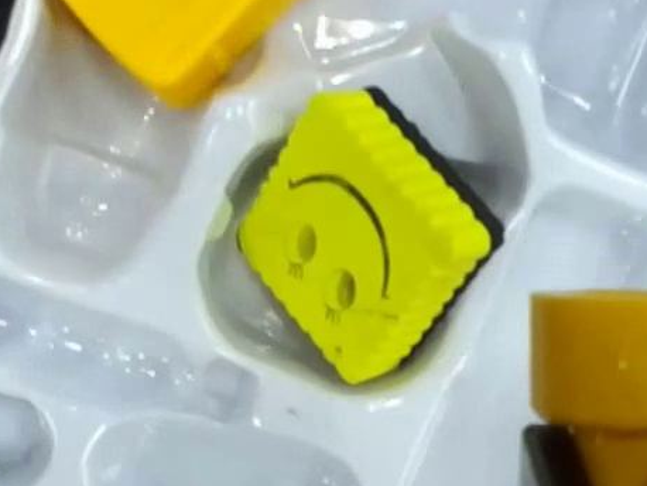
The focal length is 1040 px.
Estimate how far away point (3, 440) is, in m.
0.240
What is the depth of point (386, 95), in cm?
25.2
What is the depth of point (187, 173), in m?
0.235
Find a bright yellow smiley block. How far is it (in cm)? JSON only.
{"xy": [372, 230], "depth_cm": 22.6}
